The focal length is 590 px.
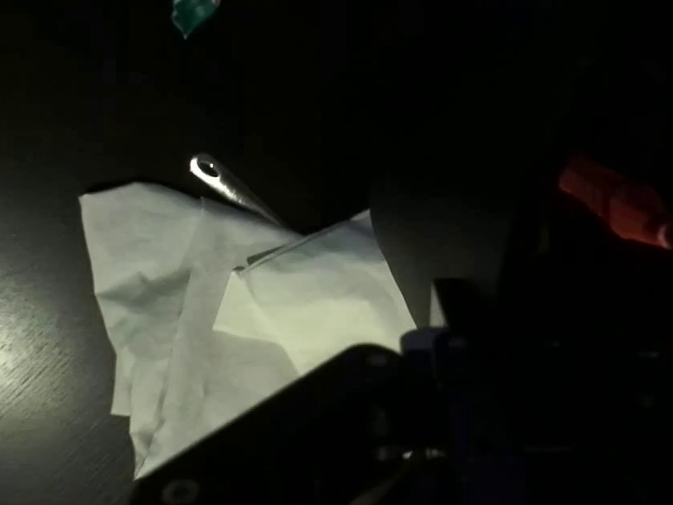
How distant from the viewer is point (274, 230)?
0.50 metres

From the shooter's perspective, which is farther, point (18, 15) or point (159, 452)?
point (159, 452)

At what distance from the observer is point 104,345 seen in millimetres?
501

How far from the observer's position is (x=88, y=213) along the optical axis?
470 millimetres

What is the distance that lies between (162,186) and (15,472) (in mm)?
269

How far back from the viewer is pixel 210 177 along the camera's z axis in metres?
0.50

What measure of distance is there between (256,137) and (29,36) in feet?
0.59

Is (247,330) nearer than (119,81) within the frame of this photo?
No

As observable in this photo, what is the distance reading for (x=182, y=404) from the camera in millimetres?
499

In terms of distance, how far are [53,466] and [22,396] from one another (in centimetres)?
6.7

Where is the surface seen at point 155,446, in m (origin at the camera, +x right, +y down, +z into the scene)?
(-0.150, 0.161, 0.497)

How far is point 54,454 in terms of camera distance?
20.01 inches

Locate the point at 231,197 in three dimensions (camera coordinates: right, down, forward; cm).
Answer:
(-8.9, -4.7, 50.3)

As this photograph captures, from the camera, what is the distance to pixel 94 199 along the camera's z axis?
18.47 inches

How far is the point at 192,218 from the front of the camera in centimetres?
48.7

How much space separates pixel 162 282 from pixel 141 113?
137 mm

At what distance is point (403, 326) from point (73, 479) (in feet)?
1.03

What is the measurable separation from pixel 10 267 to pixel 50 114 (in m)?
0.12

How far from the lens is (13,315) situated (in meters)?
0.48

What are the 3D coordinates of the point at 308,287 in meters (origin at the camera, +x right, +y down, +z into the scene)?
(-0.023, 0.030, 0.497)
